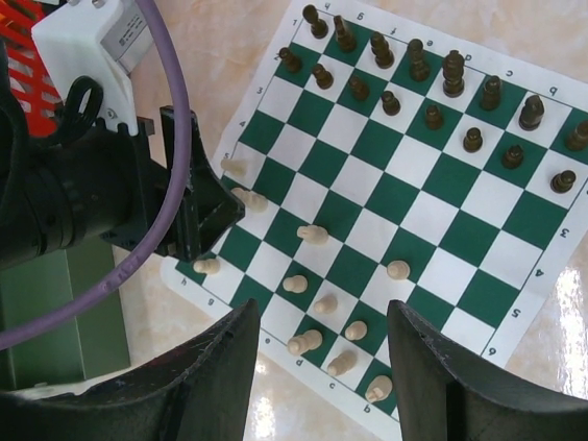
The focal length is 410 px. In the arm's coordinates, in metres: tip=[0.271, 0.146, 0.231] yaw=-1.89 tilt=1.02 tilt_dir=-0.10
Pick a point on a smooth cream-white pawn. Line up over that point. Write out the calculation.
Smooth cream-white pawn: at (344, 362)
Spot straight below the gripper: (408, 304)
Gap right in the picture ≈ -0.051 m
Gap up in the picture ≈ -0.050 m
Picture right, in the arm's axes = (cos(yaw), sin(yaw)) = (cos(-1.89), sin(-1.89)) = (-0.314, -0.949)
Picture up, in the arm's axes = (-sin(yaw), cos(yaw)) = (0.949, -0.314)
Move = gap right · picture right + gap up · picture up = -0.051 · (-0.314, -0.949) + (-0.050) · (0.949, -0.314) = (-0.031, 0.064) m
New position = tip + move = (0.271, 0.146) + (-0.031, 0.064) = (0.240, 0.210) m
Length of the move = √((-0.031)² + 0.064²) = 0.071 m
Lined up before moving (within 0.02 m)? 0.071 ≥ 0.02, so no
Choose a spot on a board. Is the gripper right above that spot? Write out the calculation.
Board: at (483, 231)
Spot straight below the gripper: (408, 304)
Gap right in the picture ≈ 0.062 m
Gap up in the picture ≈ 0.060 m
Picture right, in the arm's axes = (cos(yaw), sin(yaw)) = (cos(-1.89), sin(-1.89)) = (-0.314, -0.949)
Picture up, in the arm's axes = (-sin(yaw), cos(yaw)) = (0.949, -0.314)
Move = gap right · picture right + gap up · picture up = 0.062 · (-0.314, -0.949) + 0.060 · (0.949, -0.314) = (0.037, -0.078) m
New position = tip + move = (0.271, 0.146) + (0.037, -0.078) = (0.308, 0.068) m
Length of the move = √(0.037² + (-0.078)²) = 0.086 m
Lined up (within 0.02 m)? 0.086 ≥ 0.02, so no
